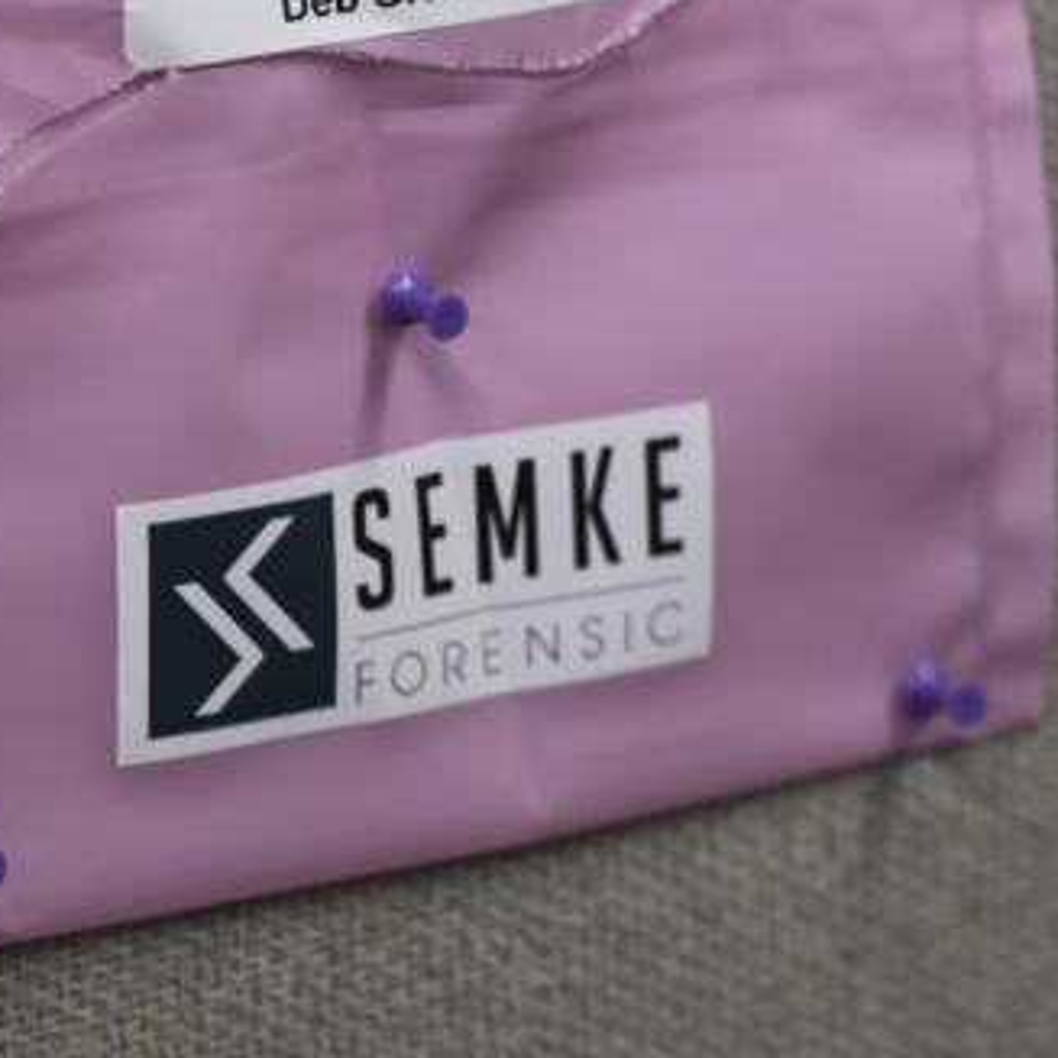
Tell me the distance between the semke forensic logo sticker at pixel column 415, row 580 and the pink fabric bag at pixel column 331, row 467. (in cm)
Answer:
2.5 centimetres
Please estimate the real-world length of the semke forensic logo sticker at pixel column 415, row 580, taking its longest visible dimension. (in cm)
Answer:
10.1 centimetres
